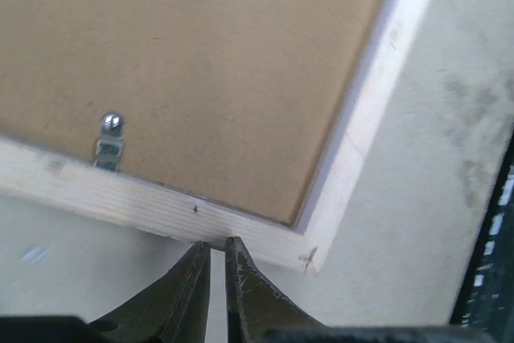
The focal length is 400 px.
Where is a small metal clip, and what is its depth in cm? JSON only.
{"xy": [110, 140], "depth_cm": 14.5}
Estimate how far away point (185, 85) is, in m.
0.151
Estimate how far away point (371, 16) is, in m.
0.174
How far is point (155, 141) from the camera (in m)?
0.151
